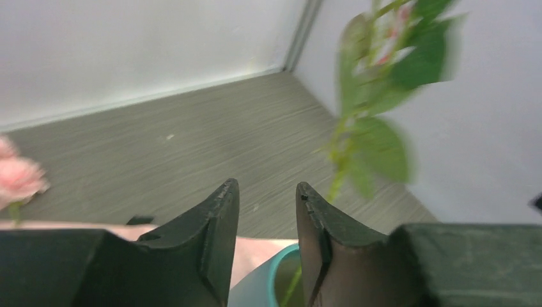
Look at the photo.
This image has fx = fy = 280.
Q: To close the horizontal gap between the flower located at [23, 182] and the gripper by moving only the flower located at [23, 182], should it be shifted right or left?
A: right
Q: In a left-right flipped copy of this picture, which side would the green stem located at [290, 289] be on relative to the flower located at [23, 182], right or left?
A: left
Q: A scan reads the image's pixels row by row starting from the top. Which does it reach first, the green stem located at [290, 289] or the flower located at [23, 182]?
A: the flower
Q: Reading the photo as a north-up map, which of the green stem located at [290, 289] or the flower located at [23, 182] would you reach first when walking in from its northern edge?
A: the flower
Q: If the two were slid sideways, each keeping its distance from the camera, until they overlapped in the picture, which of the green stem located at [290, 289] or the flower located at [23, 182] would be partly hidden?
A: the flower
